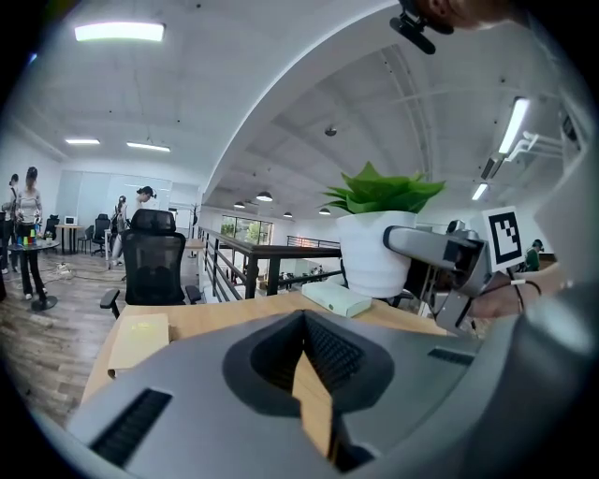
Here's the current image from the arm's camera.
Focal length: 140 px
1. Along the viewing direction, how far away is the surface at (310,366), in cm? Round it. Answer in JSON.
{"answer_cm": 31}
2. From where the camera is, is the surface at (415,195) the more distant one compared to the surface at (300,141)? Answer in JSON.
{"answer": false}
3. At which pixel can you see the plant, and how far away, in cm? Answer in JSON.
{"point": [380, 238], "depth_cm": 14}
